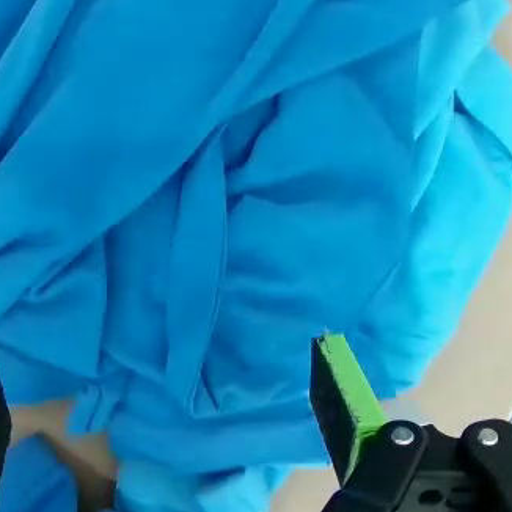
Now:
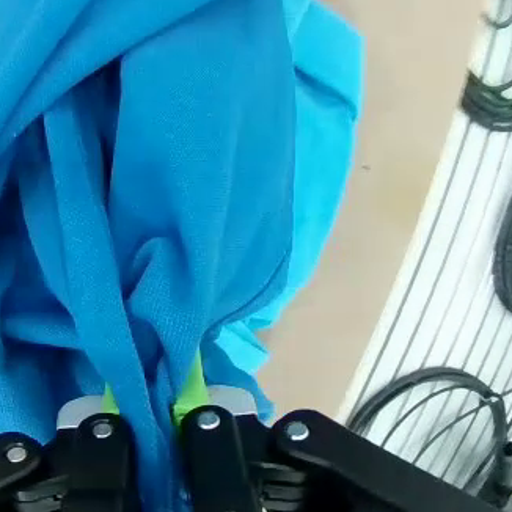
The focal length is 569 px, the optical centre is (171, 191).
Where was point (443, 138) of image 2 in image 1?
out of view
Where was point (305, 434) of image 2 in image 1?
on the gripper
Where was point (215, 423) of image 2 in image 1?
on the gripper
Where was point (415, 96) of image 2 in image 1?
out of view
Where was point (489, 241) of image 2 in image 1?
out of view
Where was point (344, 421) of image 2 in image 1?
hidden
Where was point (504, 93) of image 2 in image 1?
out of view
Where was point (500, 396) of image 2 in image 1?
out of view
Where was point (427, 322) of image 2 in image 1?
out of view
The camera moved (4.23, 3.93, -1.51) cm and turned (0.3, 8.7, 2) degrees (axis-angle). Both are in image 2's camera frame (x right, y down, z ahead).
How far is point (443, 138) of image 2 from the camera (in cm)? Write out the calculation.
Match in image 1: out of view, so can't triangulate
Depth by eye ≈ 33.5 cm
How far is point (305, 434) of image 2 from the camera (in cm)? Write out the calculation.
Match in image 1: it moves with the camera, so can't triangulate
Depth by eye ≈ 10.1 cm
